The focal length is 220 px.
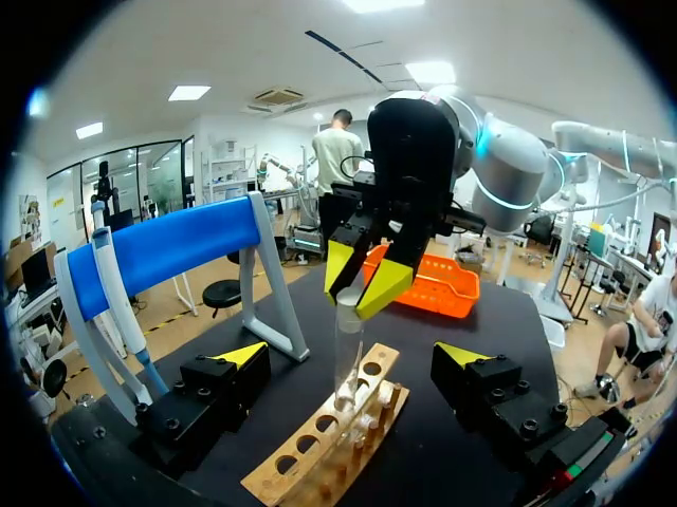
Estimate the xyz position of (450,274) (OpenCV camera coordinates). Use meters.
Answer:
(0.279, 0.029, 0.573)

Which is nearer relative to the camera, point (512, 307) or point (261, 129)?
point (512, 307)

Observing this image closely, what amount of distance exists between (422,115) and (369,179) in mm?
78

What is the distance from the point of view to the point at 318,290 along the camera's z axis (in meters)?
0.57

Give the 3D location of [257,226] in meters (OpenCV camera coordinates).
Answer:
(-0.125, -0.051, 0.288)

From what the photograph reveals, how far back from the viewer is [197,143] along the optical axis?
337.1 cm

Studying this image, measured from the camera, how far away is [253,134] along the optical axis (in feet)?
13.79

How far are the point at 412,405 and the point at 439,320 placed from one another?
0.769ft

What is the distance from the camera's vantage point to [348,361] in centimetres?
15.5

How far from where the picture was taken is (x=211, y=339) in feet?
1.22

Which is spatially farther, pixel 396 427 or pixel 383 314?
pixel 383 314

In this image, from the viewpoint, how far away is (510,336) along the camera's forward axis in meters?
0.39

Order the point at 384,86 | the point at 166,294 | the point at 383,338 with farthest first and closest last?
the point at 384,86
the point at 166,294
the point at 383,338

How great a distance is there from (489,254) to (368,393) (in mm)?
3618

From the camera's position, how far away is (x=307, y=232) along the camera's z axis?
2730 mm

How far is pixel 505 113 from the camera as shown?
8.387ft

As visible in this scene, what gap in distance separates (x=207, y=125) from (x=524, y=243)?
684.2cm
